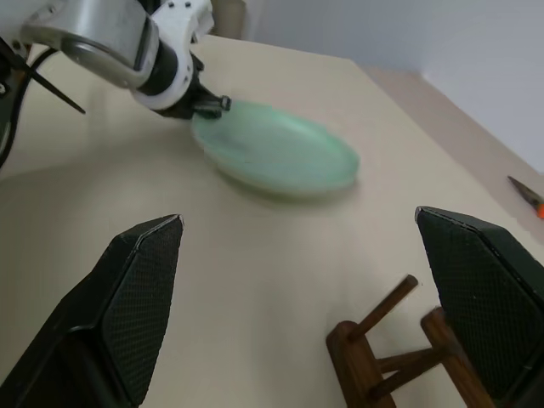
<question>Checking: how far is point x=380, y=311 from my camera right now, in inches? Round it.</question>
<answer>8 inches</answer>
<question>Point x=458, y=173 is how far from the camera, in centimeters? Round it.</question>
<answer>49 centimeters</answer>
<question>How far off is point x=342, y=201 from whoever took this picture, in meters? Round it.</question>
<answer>0.37 meters</answer>
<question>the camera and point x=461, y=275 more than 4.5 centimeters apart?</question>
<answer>yep</answer>
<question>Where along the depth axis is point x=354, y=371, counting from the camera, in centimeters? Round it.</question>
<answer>22 centimeters</answer>
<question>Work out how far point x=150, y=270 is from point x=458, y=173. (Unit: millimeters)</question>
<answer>519 millimeters</answer>
